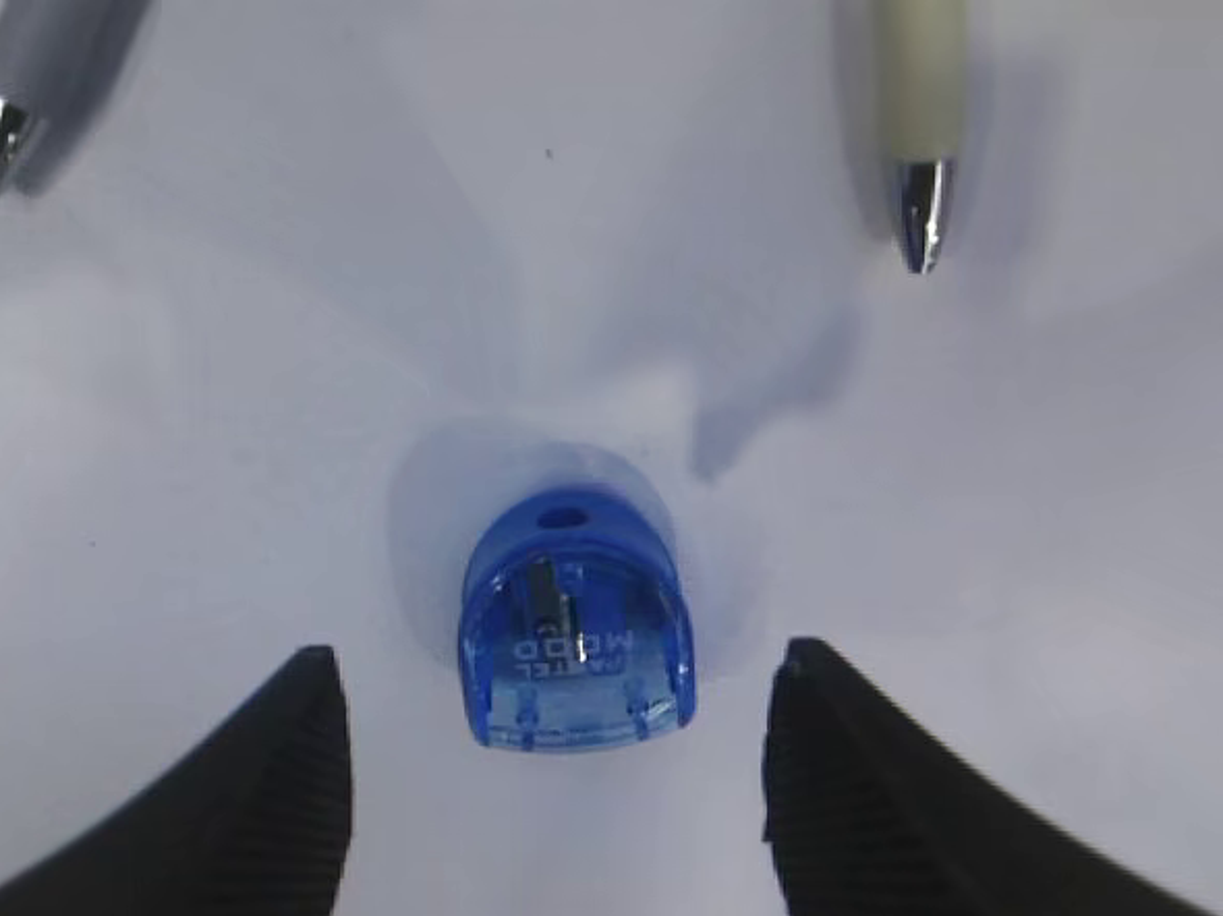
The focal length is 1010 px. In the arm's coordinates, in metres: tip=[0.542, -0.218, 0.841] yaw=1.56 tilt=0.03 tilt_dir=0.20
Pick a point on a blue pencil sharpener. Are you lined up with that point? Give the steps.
Blue pencil sharpener: at (573, 620)
Going straight down, the gripper lands at: (548, 542)
Gap right in the picture ≈ 0.004 m
Gap up in the picture ≈ -0.012 m
Picture right, in the arm's axes = (cos(yaw), sin(yaw)) = (cos(1.56), sin(1.56)) = (0.011, 1.000)
Picture up, in the arm's axes = (-sin(yaw), cos(yaw)) = (-1.000, 0.011)
Move = gap right · picture right + gap up · picture up = 0.004 · (0.011, 1.000) + (-0.012) · (-1.000, 0.011) = (0.012, 0.004) m
Target = tip + move = (0.542, -0.218) + (0.012, 0.004) = (0.554, -0.214) m
Distance to move = √(0.012² + 0.004²) = 0.013 m
Lined up (within 0.02 m)? 0.013 < 0.02, so yes
